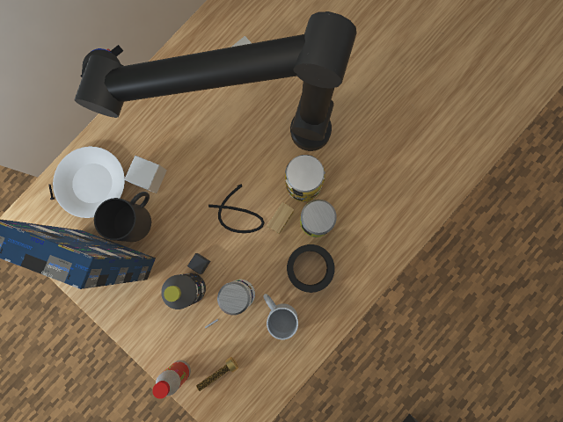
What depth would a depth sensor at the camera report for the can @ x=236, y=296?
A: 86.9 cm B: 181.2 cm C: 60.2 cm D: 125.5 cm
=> A
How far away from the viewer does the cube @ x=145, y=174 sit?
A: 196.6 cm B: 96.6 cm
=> B
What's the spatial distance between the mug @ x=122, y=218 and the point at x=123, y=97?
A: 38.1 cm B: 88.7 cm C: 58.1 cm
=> A
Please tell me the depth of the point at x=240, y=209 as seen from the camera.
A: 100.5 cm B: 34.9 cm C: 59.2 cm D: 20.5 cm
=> A
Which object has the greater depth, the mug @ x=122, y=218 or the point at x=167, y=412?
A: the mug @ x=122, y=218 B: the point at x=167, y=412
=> B
